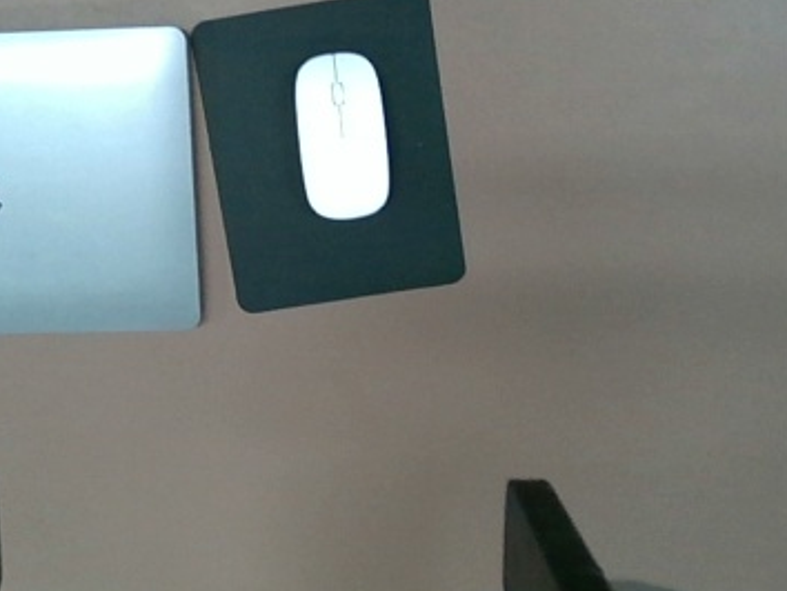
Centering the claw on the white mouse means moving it 29 mm to the right and 98 mm up.
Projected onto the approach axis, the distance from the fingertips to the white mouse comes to 423 mm.
